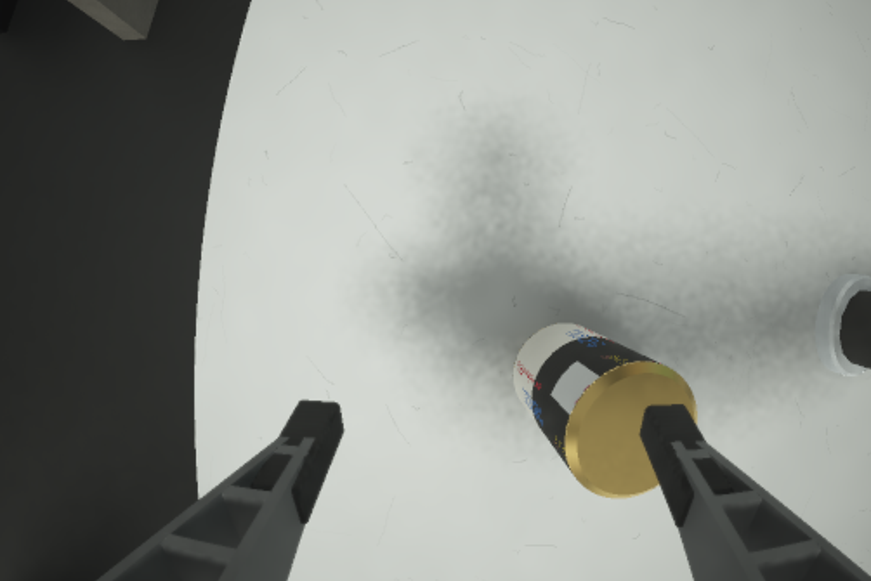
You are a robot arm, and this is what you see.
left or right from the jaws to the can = Right
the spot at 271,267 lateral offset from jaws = Left 137mm
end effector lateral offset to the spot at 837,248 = Right 304mm
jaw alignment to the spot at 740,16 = Right 205mm, up 164mm
